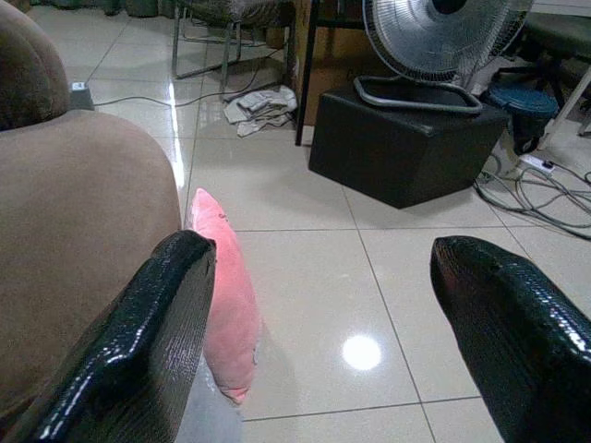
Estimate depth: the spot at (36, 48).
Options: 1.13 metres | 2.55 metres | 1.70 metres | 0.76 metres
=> 0.76 metres
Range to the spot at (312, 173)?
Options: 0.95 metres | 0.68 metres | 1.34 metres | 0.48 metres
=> 1.34 metres
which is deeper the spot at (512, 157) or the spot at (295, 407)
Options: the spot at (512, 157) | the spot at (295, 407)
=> the spot at (512, 157)
